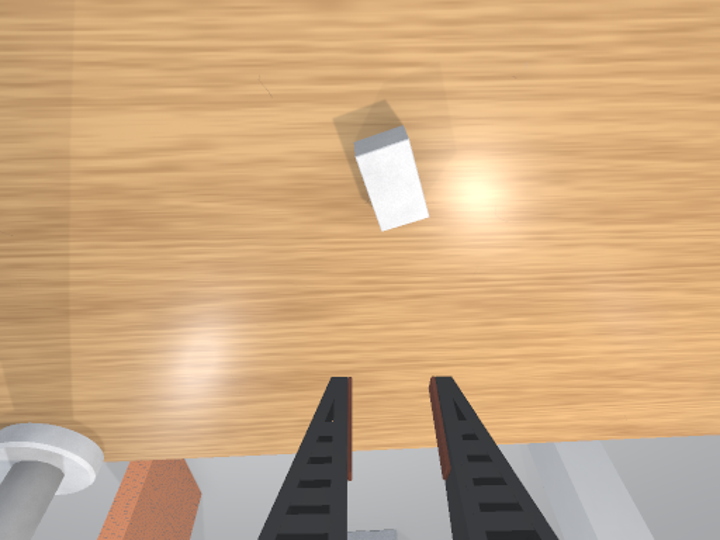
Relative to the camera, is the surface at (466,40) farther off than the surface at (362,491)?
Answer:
no
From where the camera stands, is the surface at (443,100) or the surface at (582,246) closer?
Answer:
the surface at (443,100)
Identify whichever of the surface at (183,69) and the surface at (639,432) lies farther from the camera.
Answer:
the surface at (639,432)
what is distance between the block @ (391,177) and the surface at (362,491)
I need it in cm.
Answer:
around 212.7cm
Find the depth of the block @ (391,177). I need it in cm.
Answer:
around 20.4cm
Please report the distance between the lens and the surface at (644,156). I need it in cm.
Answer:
around 22.6cm
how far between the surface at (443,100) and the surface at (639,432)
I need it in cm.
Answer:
around 39.1cm
